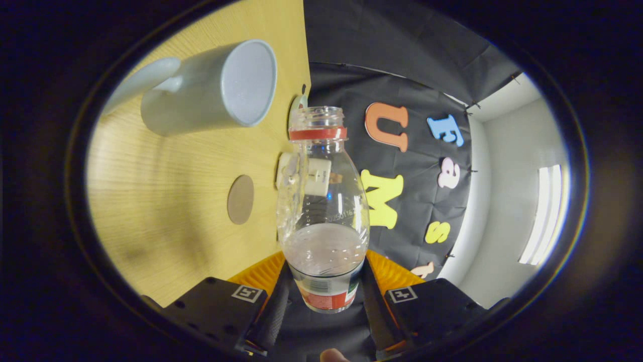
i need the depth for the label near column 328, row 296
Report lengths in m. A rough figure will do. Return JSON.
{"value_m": 0.10}
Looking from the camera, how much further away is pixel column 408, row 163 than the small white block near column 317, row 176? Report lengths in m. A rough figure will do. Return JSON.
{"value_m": 0.81}
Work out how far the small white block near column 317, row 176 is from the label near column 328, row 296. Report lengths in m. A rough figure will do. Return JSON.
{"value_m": 0.11}
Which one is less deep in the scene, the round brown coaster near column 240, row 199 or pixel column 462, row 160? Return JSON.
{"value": "round brown coaster near column 240, row 199"}
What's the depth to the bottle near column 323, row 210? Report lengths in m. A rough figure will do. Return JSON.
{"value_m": 0.09}
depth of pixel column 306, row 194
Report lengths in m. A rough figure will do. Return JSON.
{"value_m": 0.09}
